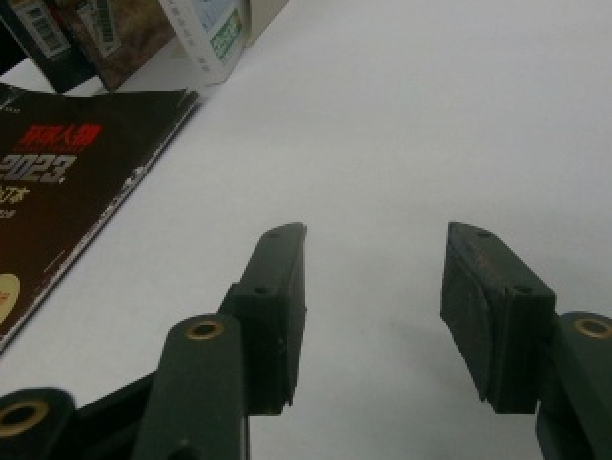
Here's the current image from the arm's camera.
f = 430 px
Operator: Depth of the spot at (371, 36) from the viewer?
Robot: 26.3 centimeters.
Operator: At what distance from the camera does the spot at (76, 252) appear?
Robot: 21.6 centimeters.
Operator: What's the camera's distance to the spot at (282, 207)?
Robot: 19.0 centimeters.
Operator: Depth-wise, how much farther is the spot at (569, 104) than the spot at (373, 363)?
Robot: 4.1 centimeters.
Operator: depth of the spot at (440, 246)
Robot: 14.8 centimeters.
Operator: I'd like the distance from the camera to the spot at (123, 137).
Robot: 27.0 centimeters.
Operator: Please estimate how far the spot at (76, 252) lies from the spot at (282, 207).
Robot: 10.6 centimeters.
